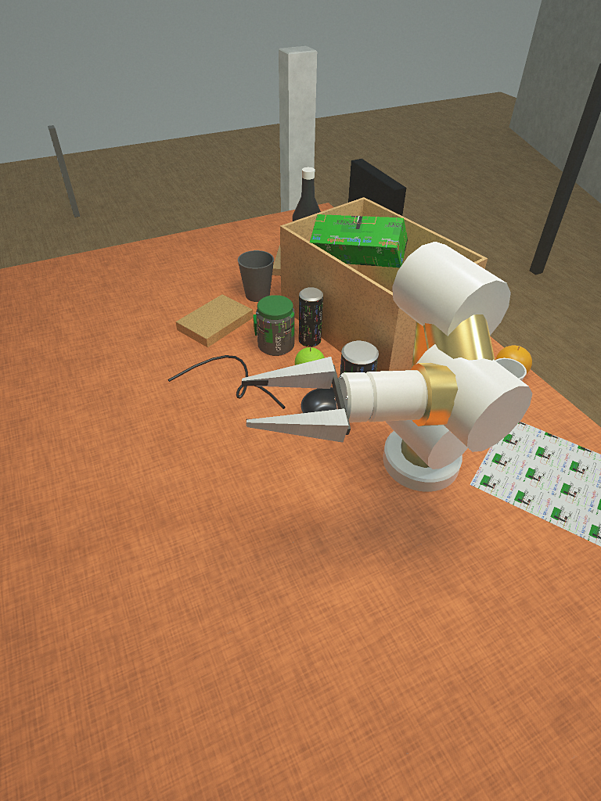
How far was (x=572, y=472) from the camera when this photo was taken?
100.0cm

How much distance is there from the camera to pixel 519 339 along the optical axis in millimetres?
2853

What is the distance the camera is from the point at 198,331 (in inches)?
49.61

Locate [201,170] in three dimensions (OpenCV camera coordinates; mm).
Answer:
(-821, -1912, 4482)

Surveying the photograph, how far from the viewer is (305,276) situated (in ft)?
4.05

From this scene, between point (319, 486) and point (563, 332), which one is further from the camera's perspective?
point (563, 332)

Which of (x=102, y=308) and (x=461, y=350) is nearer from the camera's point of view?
(x=461, y=350)

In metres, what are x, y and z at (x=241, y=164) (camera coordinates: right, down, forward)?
(-0.501, -1.999, 4.578)

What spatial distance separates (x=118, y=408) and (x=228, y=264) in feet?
1.99

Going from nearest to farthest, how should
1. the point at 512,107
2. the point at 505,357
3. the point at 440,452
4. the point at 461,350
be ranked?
the point at 461,350 → the point at 440,452 → the point at 505,357 → the point at 512,107

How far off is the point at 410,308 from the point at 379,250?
42.7cm

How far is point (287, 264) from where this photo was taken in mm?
1271

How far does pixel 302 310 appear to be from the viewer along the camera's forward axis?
1.20 meters

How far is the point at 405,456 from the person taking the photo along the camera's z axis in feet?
3.19

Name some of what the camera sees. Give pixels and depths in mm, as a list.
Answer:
- can (310, 317): 1199 mm
- cup (256, 277): 1335 mm

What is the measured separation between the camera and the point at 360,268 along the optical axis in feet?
4.80

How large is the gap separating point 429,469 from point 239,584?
14.99 inches

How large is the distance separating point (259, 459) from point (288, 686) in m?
0.40
